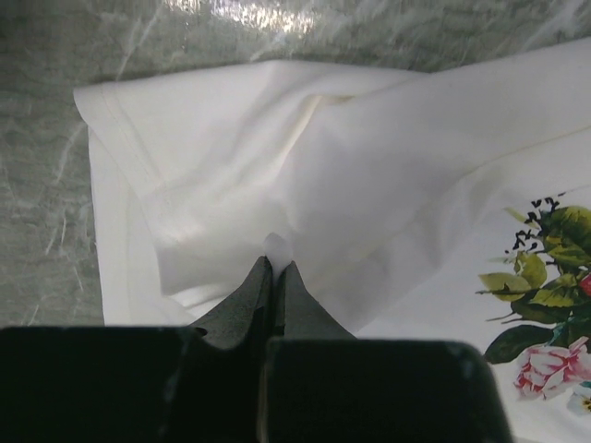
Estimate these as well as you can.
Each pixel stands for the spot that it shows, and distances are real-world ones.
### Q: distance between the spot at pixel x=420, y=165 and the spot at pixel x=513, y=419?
8in.

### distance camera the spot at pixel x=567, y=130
7in.

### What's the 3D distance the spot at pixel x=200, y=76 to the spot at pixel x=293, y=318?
6in.

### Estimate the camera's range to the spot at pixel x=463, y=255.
8in.

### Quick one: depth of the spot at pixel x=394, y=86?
7in.

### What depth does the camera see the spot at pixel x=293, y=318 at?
3in.

